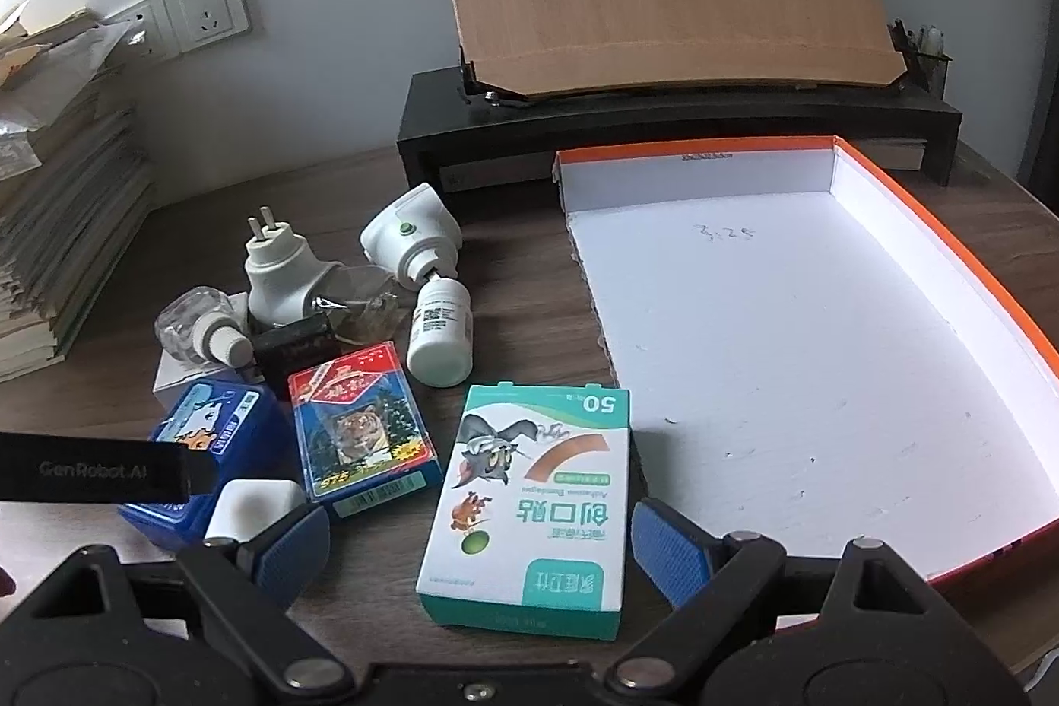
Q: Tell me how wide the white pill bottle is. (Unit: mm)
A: around 32 millimeters
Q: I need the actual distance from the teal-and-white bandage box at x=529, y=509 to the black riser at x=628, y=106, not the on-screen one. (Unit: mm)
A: around 290 millimeters
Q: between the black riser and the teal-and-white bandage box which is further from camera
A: the black riser
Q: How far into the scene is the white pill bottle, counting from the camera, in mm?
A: around 280 millimeters
